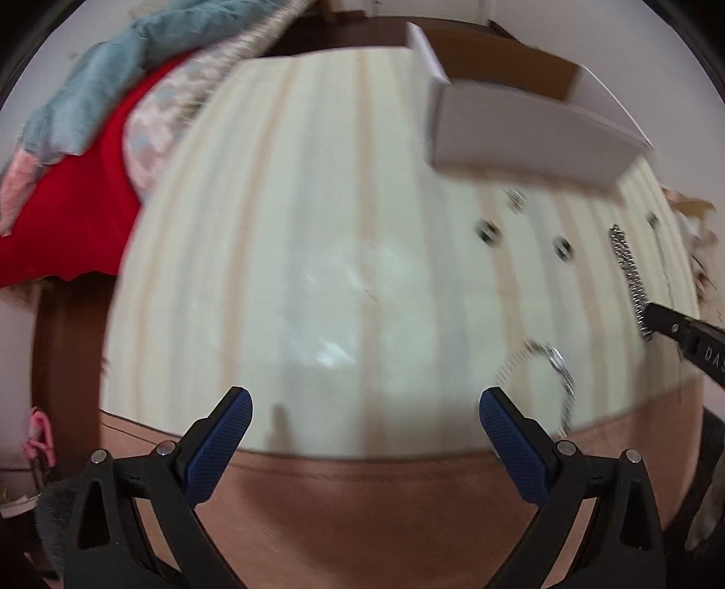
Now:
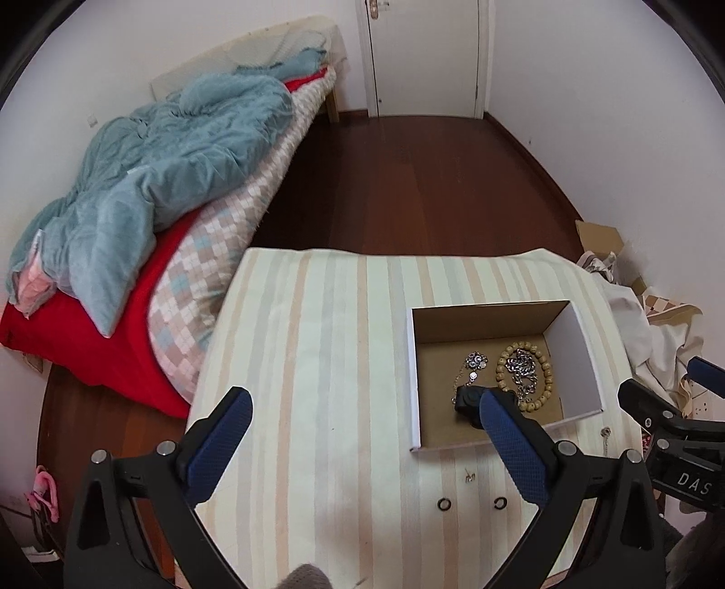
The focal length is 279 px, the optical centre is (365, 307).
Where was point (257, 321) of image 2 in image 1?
[244, 94]
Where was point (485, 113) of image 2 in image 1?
[490, 22]
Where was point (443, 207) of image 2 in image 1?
hidden
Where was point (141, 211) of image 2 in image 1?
[134, 45]
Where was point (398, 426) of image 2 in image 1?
[410, 141]
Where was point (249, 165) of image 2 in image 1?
[244, 20]
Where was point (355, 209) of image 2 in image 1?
hidden
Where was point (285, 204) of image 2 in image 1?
hidden
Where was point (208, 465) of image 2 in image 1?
on the gripper
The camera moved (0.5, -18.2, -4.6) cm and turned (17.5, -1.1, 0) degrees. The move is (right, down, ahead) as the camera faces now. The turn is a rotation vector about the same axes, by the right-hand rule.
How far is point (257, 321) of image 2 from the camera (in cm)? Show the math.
Match in image 1: (244, 94)
Lens distortion: too large to triangulate
Estimated depth ≈ 33.6 cm
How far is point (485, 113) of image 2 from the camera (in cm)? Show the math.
Match in image 1: (490, 22)
Lens distortion: too large to triangulate
Estimated depth ≈ 170.0 cm
